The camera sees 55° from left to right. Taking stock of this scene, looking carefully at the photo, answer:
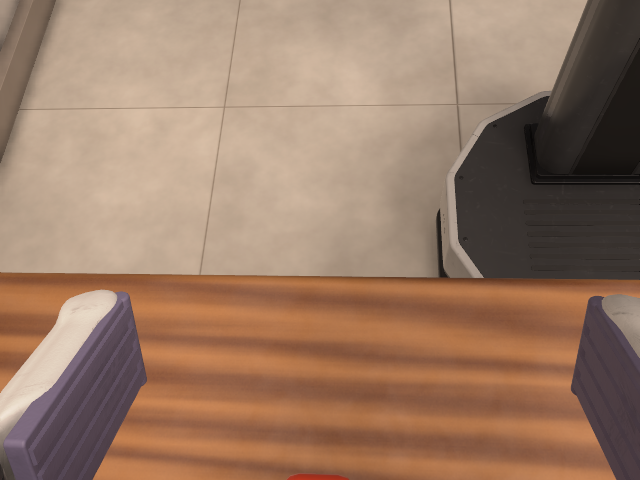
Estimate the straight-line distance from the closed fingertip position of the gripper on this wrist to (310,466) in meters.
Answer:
0.359

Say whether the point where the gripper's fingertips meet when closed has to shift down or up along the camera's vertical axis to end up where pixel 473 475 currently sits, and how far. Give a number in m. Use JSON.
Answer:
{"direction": "down", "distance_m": 0.152}

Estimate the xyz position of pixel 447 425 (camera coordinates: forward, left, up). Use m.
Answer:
(0.468, -0.098, -0.142)

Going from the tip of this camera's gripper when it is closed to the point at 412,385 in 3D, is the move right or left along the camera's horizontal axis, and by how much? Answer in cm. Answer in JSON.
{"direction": "right", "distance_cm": 6.6}

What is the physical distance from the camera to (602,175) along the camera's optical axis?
1.107 metres

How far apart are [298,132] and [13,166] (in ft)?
2.399

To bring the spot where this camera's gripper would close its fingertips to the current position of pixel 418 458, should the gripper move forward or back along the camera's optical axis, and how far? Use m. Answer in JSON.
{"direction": "forward", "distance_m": 0.324}

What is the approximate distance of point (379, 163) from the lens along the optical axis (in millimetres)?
1480

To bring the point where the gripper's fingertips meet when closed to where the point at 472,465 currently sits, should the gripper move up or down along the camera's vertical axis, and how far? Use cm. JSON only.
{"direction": "down", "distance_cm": 14.6}

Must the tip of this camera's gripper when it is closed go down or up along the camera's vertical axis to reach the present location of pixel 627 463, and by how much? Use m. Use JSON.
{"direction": "down", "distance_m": 0.017}

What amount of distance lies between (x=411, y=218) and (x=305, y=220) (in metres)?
0.245

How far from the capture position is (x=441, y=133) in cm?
150.8

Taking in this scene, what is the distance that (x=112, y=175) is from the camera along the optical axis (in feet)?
4.988

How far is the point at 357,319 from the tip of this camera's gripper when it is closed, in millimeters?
381

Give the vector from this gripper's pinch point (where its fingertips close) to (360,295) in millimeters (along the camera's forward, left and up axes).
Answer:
(387, -27, -26)

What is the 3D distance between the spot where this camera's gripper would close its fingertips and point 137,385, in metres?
0.049

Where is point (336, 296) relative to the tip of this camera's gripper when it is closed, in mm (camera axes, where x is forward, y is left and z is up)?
(388, -7, -27)

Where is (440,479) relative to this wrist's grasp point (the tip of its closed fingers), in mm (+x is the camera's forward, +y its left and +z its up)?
(316, -82, -155)

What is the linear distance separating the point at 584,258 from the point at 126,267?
96.4cm

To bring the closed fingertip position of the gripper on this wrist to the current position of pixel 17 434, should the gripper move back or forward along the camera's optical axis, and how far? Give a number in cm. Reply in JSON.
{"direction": "back", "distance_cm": 3.9}
